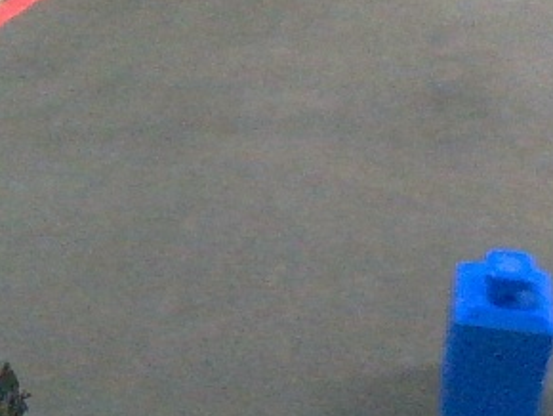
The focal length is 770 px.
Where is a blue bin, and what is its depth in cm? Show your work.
Location: (504, 306)
Endpoints: (449, 334), (552, 349)
Apparent span = sqrt((552 - 449)^2 + (349 - 334)^2) = 104 px
True span ≈ 4.6 cm
Depth = focal length * true span / apparent span = 770 * 4.6 / 104 = 34.1 cm
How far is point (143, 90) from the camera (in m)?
0.756
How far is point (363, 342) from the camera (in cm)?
44.0
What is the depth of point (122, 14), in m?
0.972
